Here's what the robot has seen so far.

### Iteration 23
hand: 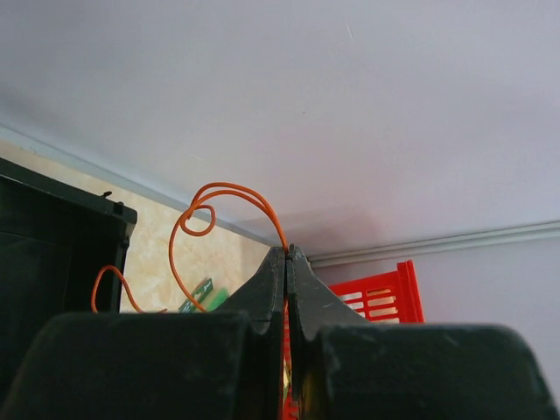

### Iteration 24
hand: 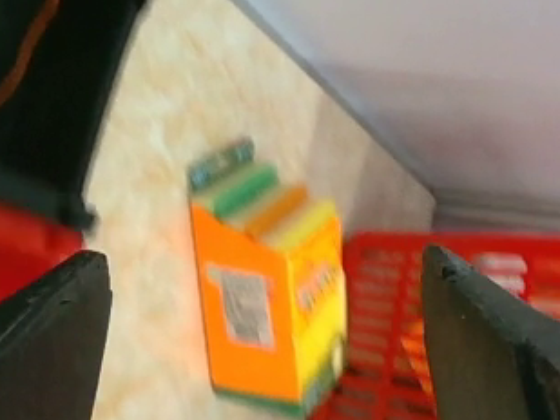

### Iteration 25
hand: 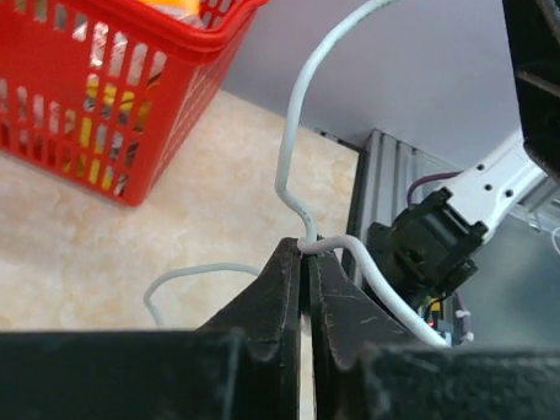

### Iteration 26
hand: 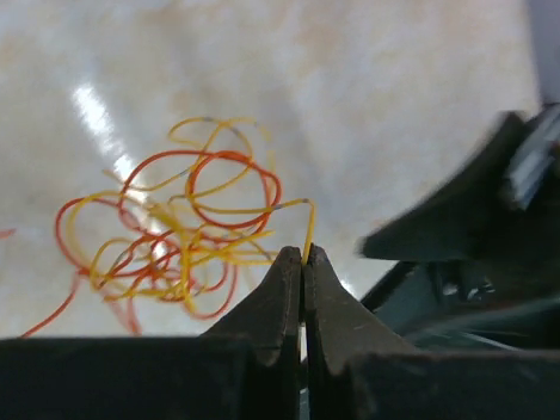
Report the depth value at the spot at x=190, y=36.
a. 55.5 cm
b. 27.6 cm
b
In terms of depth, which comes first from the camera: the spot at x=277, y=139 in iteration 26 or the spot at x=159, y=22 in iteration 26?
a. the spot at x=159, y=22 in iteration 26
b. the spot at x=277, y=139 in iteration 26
a
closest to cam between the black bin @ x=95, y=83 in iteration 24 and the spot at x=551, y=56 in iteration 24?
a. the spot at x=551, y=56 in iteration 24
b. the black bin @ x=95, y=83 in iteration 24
b
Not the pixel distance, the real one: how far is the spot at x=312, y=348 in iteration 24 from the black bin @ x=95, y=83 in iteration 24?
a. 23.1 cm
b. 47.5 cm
a
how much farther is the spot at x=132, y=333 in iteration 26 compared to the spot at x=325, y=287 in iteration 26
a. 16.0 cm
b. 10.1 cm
a
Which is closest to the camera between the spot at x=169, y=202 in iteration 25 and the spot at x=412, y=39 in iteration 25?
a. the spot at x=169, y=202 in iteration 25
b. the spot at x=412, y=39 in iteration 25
a
